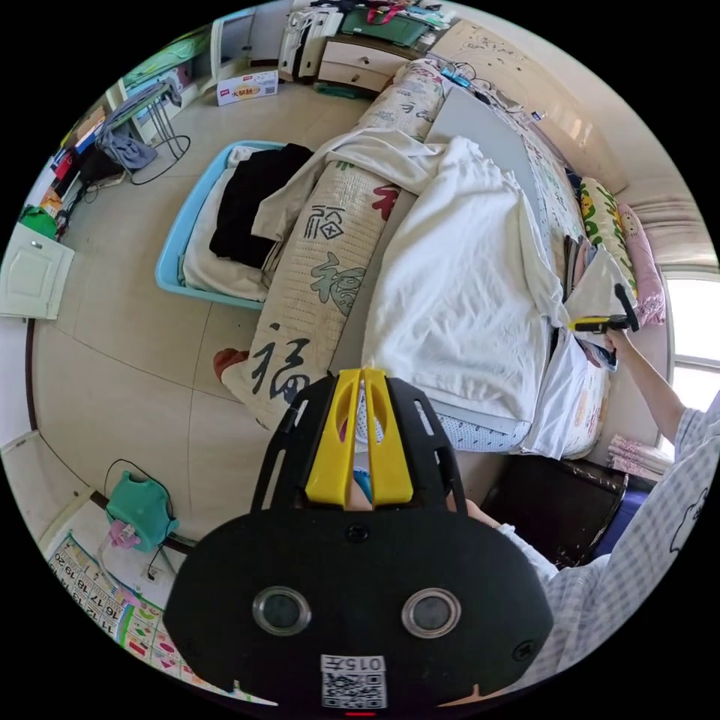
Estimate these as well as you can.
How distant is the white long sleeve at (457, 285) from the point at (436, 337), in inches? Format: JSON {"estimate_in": 4.0}
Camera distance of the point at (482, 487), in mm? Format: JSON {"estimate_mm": 1123}
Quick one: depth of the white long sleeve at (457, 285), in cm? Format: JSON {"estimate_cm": 31.1}
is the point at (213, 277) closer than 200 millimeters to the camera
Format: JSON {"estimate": false}
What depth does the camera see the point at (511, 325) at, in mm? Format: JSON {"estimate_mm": 353}
